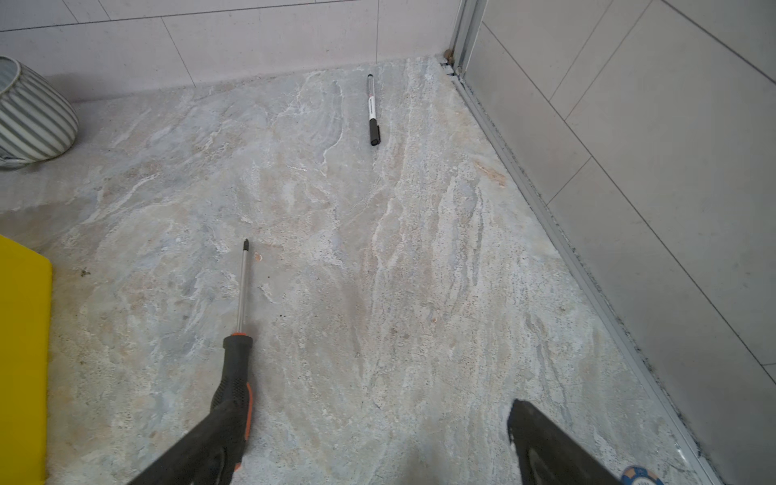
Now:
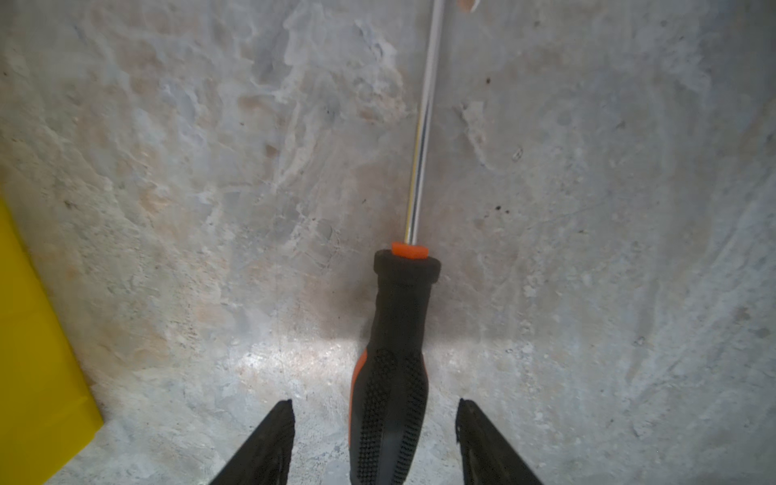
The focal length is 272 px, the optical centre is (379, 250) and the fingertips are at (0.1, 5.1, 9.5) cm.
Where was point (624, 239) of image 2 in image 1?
[334, 314]
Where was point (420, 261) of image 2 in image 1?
[242, 336]
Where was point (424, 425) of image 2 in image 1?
[260, 437]
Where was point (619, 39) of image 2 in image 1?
[309, 257]
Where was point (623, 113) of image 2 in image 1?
[317, 275]
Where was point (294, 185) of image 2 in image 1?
[194, 328]
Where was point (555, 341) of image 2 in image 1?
[320, 366]
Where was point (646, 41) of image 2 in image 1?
[317, 256]
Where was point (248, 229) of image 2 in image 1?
[170, 351]
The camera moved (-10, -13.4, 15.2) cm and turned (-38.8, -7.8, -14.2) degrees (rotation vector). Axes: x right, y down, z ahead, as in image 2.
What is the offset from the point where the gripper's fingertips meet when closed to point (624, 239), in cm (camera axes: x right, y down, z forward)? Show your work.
In image 1: (334, 314)
Lens distortion: small
Without the rotation = (334, 314) rotated by (38.8, 7.8, 14.2) degrees = (380, 112)
Disparity in x = 380 - 624 = -244 px
Pixels from centre = 380 - 379 = 1 px
Depth = (focal length × move right - pixels from centre × move ahead) / disparity = (272 × (-10) - 1 × 15.2) / (-244) = (-2720 - 15.2) / (-244) = -2735.2 / (-244) = 11.2 cm
Right of the camera = (x - centre x) × depth / focal length = (624 - 379) × 11.2 / 272 = 10.1 cm
Down from the camera = (y - centre y) × depth / focal length = (239 - 250) × 11.2 / 272 = -0.5 cm
From the fingertips = (right, down, depth) - fingertips = (10.1, -0.5, 11.2) - (0.1, 5.1, 9.5) = (10.0, -5.6, 1.7) cm
Is that point where the fingertips would close? no
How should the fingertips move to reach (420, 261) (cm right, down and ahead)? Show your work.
In image 1: (242, 336)
Lens distortion: small, but non-square pixels can throw off triangulation
Depth ≈ 10.2 cm
Right of the camera = (x - centre x) × depth / focal length = (420 - 379) × 10.2 / 272 = 1.5 cm
Down from the camera = (y - centre y) × depth / focal length = (261 - 250) × 10.2 / 272 = 0.4 cm
From the fingertips = (right, down, depth) - fingertips = (1.5, 0.4, 10.2) - (0.1, 5.1, 9.5) = (1.4, -4.7, 0.7) cm
Is that point where the fingertips would close? no
